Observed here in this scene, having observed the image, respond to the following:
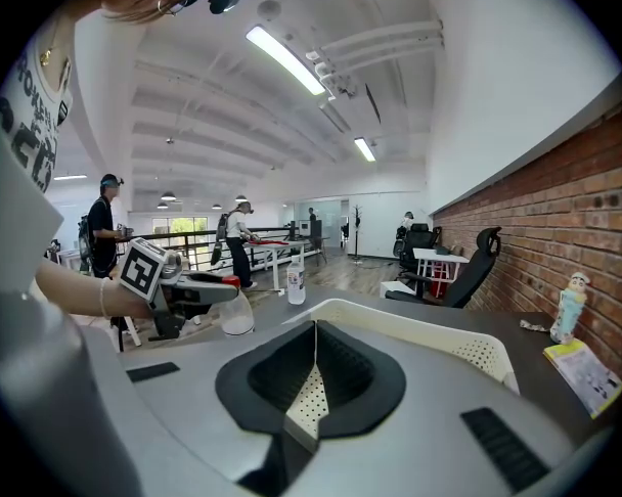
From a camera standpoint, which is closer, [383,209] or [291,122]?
[291,122]

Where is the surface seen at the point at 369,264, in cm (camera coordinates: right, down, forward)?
(164.3, 44.9, 413.5)

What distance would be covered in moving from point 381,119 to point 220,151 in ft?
15.061

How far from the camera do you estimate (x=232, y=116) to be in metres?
2.625

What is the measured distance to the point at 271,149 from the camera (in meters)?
4.449

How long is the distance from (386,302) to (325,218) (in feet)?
16.802

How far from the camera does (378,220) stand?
4558mm

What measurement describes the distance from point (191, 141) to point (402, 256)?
5717 mm

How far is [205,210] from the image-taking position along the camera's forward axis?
5506mm

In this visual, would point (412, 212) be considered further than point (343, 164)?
No

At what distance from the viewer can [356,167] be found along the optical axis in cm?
470.9

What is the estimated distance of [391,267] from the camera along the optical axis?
370.5cm

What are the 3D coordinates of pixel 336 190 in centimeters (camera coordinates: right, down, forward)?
(87.8, -204.3, 519.3)

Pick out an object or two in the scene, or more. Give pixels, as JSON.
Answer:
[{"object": "box", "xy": [448, 346]}]

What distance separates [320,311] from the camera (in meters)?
0.335

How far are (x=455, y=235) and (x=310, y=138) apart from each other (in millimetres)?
3823

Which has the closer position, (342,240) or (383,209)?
(383,209)

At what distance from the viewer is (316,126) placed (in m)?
3.071
